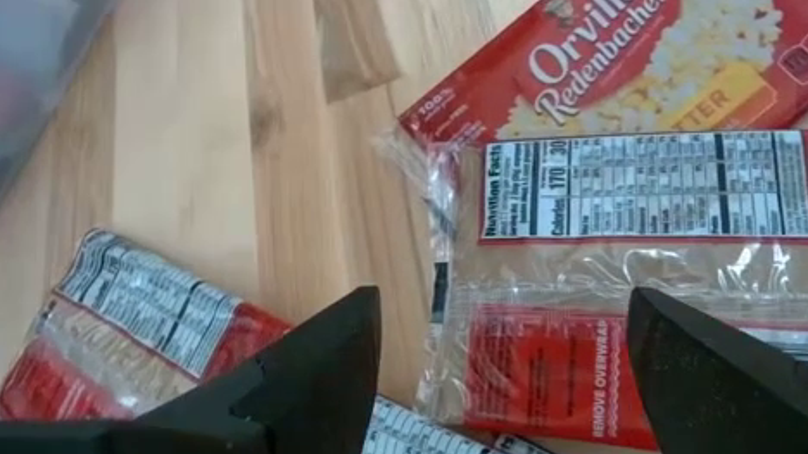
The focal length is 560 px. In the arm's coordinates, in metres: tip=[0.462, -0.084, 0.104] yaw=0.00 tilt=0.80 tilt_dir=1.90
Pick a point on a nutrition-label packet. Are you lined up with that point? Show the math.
Nutrition-label packet: at (715, 185)
Going straight down, the gripper lands at: (566, 366)
Gap right in the picture ≈ 0.055 m
Gap up in the picture ≈ 0.056 m
Picture right, in the arm's axes = (cos(yaw), sin(yaw)) = (cos(0.00), sin(0.00)) = (1.000, 0.000)
Picture up, in the arm's axes = (-sin(yaw), cos(yaw)) = (0.000, 1.000)
Move = gap right * picture right + gap up * picture up = 0.055 * (1.000, 0.000) + 0.056 * (0.000, 1.000) = (0.055, 0.056) m
New position = tip + move = (0.462, -0.084) + (0.055, 0.056) = (0.517, -0.028) m
Length of the move = sqrt(0.055^2 + 0.056^2) = 0.078 m
Lined up (within 0.02 m)? 0.078 >= 0.02, so no
